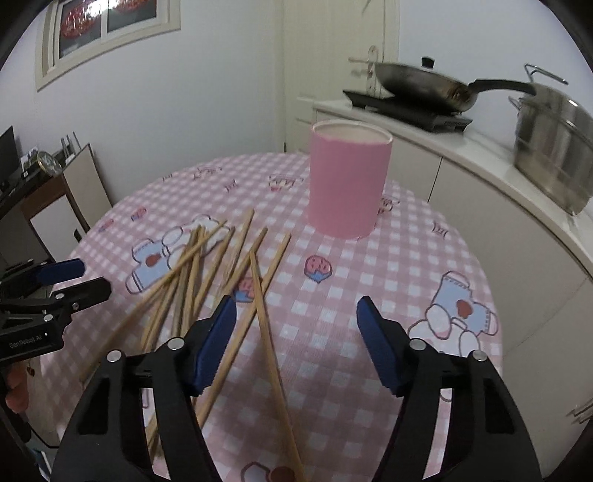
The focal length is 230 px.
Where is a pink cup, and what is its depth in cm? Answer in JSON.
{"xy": [348, 182], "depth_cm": 19.5}
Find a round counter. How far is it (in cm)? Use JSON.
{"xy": [370, 281], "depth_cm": 19.9}
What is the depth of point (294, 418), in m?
0.116
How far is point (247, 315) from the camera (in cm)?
17.4
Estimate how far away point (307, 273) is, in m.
0.207
